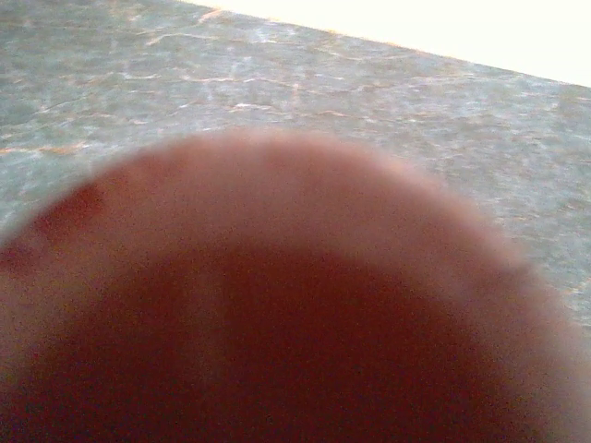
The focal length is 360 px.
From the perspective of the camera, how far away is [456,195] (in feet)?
1.004

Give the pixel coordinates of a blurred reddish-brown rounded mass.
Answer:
(277, 324)

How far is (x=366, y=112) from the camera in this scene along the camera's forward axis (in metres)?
0.352

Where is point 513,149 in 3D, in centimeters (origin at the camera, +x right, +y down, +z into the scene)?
(20.4, -6.5, 34.1)

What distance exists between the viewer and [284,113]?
13.49 inches

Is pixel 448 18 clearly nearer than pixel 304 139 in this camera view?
No

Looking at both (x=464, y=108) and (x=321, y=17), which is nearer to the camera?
(x=464, y=108)

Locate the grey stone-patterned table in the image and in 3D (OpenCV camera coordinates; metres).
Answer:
(277, 83), at (-0.022, -0.137, 0.365)

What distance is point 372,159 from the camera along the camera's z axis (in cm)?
31.2

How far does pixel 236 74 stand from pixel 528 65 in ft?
1.062

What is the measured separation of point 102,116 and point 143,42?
0.114 meters

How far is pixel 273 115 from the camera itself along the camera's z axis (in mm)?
341

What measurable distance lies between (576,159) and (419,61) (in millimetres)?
187

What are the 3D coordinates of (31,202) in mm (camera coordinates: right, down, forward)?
(-204, -12, 273)

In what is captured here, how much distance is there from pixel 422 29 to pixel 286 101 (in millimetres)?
185

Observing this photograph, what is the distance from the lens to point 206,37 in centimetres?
39.7

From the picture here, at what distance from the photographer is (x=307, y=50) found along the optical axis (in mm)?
397

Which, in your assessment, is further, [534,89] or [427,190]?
[534,89]

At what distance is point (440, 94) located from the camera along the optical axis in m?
0.375
